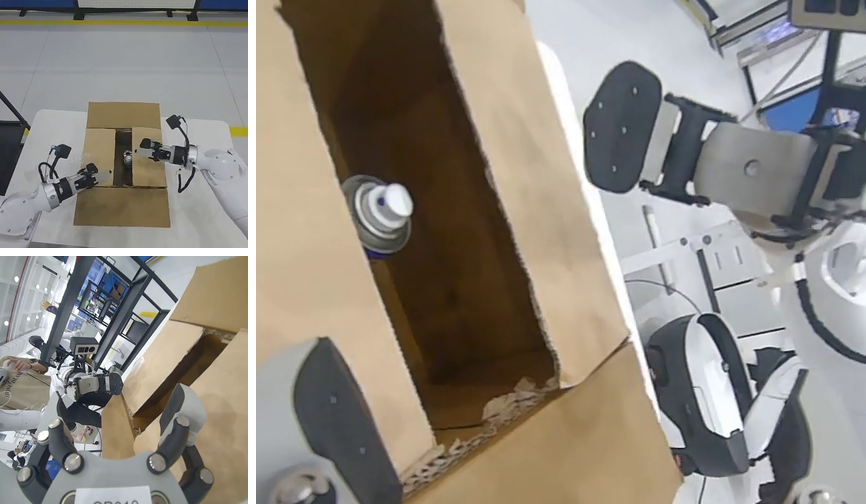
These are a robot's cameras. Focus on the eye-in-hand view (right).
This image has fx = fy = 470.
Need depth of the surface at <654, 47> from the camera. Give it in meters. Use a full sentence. The range from the camera to the surface at <654, 47> is 3.492 meters.
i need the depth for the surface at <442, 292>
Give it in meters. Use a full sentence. The camera sees the surface at <442, 292> at a depth of 0.402 meters.
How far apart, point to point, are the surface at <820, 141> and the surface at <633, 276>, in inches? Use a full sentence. The estimated distance from the surface at <633, 276> to the surface at <820, 141> is 78.5 inches.
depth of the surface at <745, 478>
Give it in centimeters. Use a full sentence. The surface at <745, 478> is at a depth of 261.9 centimeters.
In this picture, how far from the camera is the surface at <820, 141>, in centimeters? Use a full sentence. In this image, the depth of the surface at <820, 141> is roughly 21.8 centimeters.
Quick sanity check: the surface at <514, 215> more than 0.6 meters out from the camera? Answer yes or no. No.
